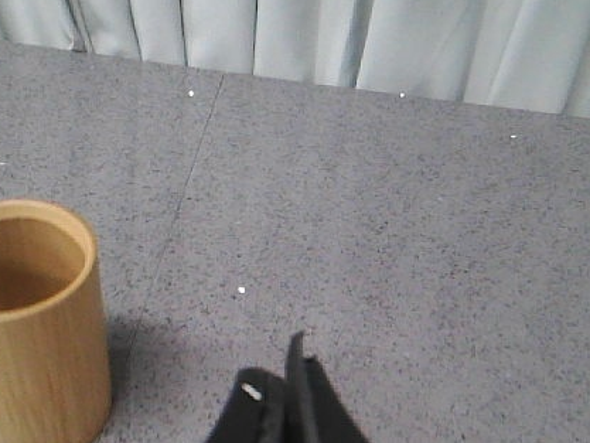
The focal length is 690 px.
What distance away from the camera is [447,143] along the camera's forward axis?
2.216 ft

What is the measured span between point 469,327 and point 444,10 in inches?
12.92

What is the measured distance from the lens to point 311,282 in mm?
517

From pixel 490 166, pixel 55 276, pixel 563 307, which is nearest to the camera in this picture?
pixel 55 276

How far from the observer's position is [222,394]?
43.5 centimetres

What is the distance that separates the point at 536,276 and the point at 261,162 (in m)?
0.249

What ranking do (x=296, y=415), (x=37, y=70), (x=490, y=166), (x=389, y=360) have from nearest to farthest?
(x=296, y=415), (x=389, y=360), (x=490, y=166), (x=37, y=70)

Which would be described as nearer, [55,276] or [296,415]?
[296,415]

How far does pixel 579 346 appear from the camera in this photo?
1.636 ft

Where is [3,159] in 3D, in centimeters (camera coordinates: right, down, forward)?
(-24.7, -5.3, 58.6)

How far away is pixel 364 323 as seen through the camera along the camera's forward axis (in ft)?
1.617

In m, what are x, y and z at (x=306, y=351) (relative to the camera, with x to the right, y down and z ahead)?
(0.008, 0.087, 0.468)

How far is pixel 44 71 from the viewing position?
27.40 inches

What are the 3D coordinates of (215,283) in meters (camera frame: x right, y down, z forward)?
(-0.058, 0.045, 0.505)

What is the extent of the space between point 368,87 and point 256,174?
194mm

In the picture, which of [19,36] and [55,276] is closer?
[55,276]

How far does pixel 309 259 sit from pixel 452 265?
0.112 metres

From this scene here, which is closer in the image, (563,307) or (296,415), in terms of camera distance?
(296,415)

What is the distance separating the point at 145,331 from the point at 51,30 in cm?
40.6

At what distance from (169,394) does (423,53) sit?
1.445ft

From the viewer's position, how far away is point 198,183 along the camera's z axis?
0.592m

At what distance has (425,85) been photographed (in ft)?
2.391

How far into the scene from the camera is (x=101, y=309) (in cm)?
35.3
